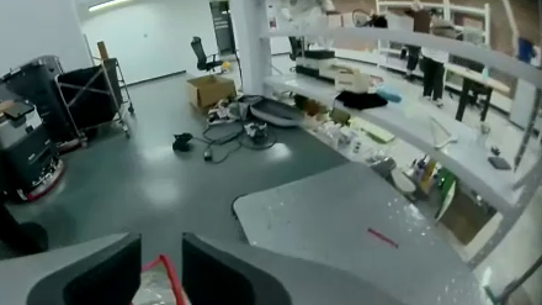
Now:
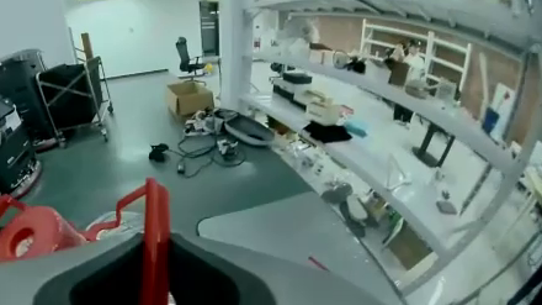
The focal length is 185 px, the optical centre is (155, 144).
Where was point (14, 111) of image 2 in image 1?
[34, 111]
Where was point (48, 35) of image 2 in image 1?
[63, 43]
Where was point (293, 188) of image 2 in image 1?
[333, 161]
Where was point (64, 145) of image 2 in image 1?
[87, 144]
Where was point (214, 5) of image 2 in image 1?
[225, 4]
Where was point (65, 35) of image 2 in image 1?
[81, 42]
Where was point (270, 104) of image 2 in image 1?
[295, 83]
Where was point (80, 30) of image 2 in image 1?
[96, 39]
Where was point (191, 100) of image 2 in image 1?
[212, 90]
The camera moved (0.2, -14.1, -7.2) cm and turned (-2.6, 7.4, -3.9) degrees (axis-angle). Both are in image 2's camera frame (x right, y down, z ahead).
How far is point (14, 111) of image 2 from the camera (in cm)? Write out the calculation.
Same point in image 1: (34, 111)
Lens distortion: too large to triangulate
Depth ≈ 127.9 cm
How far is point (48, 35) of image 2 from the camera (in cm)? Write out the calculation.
Same point in image 1: (63, 43)
Lens distortion: too large to triangulate
Depth ≈ 206.8 cm
